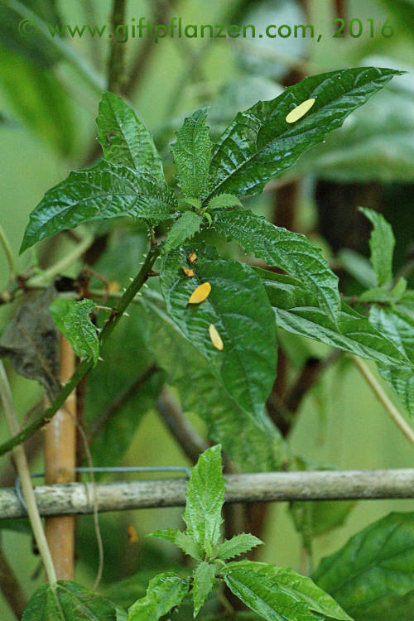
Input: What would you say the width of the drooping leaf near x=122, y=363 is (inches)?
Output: ~1.4 in
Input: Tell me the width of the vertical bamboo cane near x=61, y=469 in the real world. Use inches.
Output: ~0.5 in
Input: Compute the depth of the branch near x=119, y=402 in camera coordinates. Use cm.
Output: ~54.7 cm
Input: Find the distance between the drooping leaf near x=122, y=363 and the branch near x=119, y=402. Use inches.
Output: ~1.0 in
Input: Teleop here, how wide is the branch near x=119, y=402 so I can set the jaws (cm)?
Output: ~0.6 cm
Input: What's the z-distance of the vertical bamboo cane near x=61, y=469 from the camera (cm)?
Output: ~45.5 cm
